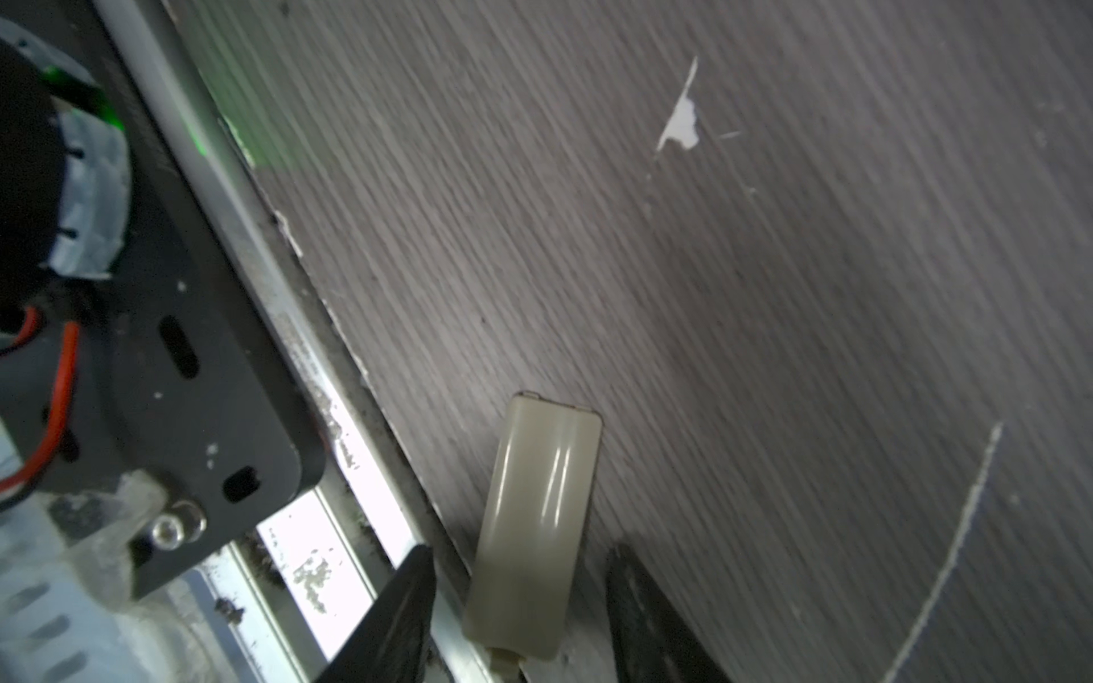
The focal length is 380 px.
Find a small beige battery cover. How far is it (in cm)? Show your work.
Position in the image: (537, 506)
Endpoints: (481, 528), (577, 547)
Span in pixels = sqrt((577 - 481)^2 + (547 - 528)^2) = 98 px
True span ≈ 2.4 cm
Distance = focal length * true span / span in pixels = 380 * 2.4 / 98 = 9.3 cm
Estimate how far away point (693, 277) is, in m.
0.09
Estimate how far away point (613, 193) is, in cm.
9.4
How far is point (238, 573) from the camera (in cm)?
10.7
